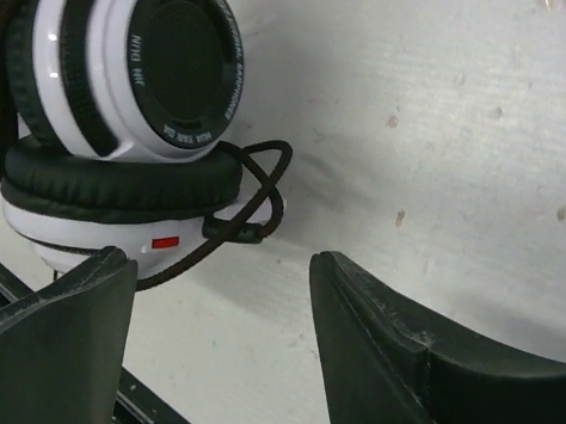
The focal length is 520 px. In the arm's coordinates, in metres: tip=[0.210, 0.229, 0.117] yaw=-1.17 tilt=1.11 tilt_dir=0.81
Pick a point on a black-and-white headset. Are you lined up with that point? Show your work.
Black-and-white headset: at (112, 67)
Going straight down, the gripper lands at: (376, 248)
Offset right in the picture ≈ -0.040 m
Offset up in the picture ≈ 0.062 m
Picture right, in the arm's axes = (cos(yaw), sin(yaw)) = (cos(-1.17), sin(-1.17)) = (0.390, -0.921)
Picture up, in the arm's axes = (-sin(yaw), cos(yaw)) = (0.921, 0.390)
Move = offset right × picture right + offset up × picture up = -0.040 × (0.390, -0.921) + 0.062 × (0.921, 0.390) = (0.042, 0.061) m
Goal = tip + move = (0.210, 0.229) + (0.042, 0.061) = (0.252, 0.290) m
Distance to move = √(0.042² + 0.061²) = 0.074 m
Lined up (within 0.02 m)? 0.074 ≥ 0.02, so no
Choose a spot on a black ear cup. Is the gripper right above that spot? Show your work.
Black ear cup: at (67, 186)
Going straight down, the gripper lands at: (376, 248)
Offset right in the picture ≈ -0.065 m
Offset up in the picture ≈ 0.023 m
Picture right, in the arm's axes = (cos(yaw), sin(yaw)) = (cos(-1.17), sin(-1.17)) = (0.390, -0.921)
Picture up, in the arm's axes = (-sin(yaw), cos(yaw)) = (0.921, 0.390)
Move = offset right × picture right + offset up × picture up = -0.065 × (0.390, -0.921) + 0.023 × (0.921, 0.390) = (-0.004, 0.069) m
Goal = tip + move = (0.210, 0.229) + (-0.004, 0.069) = (0.206, 0.298) m
Distance to move = √((-0.004)² + 0.069²) = 0.069 m
Lined up (within 0.02 m)? 0.069 ≥ 0.02, so no
